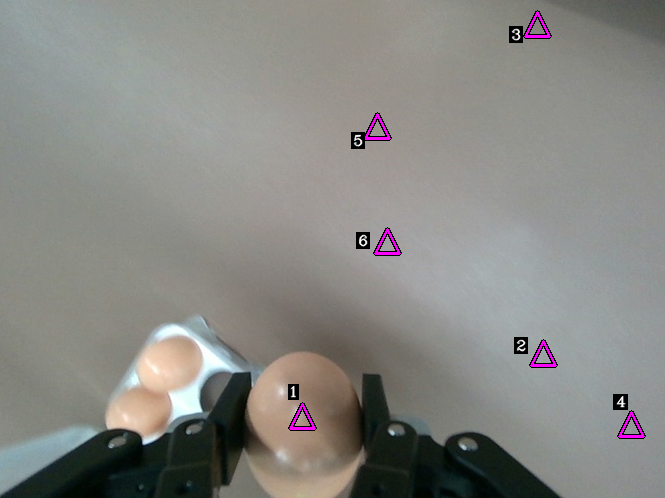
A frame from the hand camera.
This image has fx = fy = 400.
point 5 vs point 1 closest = point 1
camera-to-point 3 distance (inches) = 12.7
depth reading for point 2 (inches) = 11.4
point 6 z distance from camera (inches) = 12.8
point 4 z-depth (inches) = 10.7
